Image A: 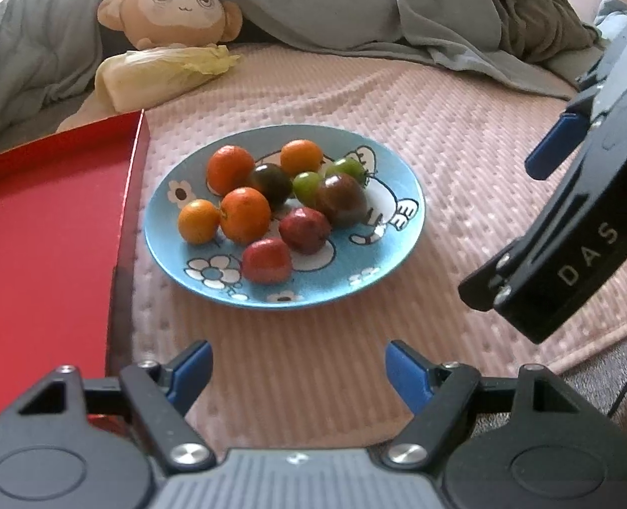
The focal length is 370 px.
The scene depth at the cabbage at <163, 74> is 410 mm.
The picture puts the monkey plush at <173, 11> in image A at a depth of 443 mm.
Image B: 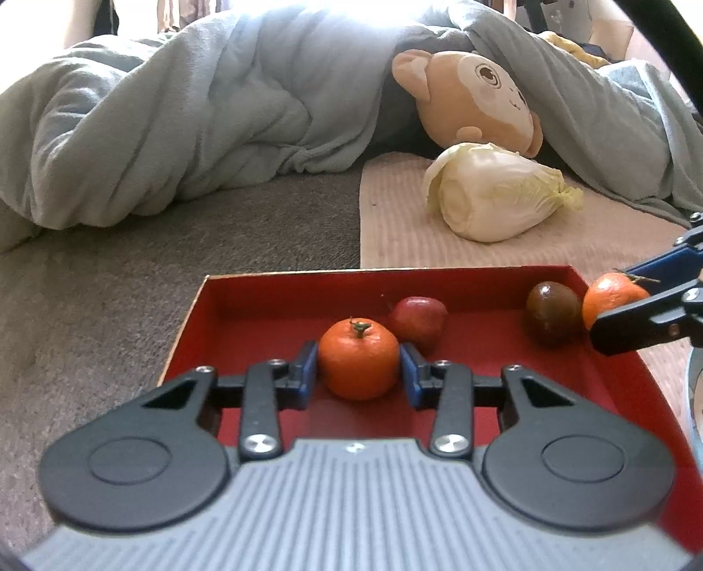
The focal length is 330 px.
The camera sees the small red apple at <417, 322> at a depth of 162 mm.
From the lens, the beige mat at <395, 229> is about 264 mm away.
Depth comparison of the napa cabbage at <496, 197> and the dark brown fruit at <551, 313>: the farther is the napa cabbage.
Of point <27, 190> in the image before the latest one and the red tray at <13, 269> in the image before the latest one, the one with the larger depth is point <27, 190> in the image before the latest one.
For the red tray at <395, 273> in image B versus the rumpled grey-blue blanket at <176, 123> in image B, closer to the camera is the red tray.
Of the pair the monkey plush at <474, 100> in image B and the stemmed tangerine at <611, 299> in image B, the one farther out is the monkey plush.
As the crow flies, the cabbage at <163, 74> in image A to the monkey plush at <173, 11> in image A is 140 mm.
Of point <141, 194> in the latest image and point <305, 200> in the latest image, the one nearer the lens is point <141, 194> in the latest image.
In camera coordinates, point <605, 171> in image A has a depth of 80 mm.
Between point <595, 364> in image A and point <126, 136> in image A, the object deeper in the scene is point <126, 136> in image A.
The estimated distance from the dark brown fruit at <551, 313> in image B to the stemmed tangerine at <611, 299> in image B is 60 mm.
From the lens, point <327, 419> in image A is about 193 mm away.
